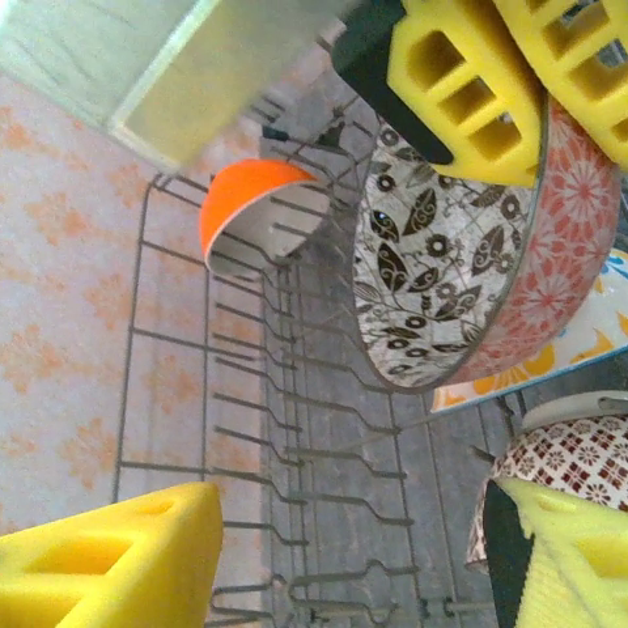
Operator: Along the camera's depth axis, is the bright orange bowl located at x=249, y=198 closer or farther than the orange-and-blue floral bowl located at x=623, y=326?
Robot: Farther.
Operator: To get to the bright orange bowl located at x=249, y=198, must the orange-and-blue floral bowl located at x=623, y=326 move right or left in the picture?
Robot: Left.
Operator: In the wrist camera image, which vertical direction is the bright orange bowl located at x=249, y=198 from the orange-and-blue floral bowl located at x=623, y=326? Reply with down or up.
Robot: Up.
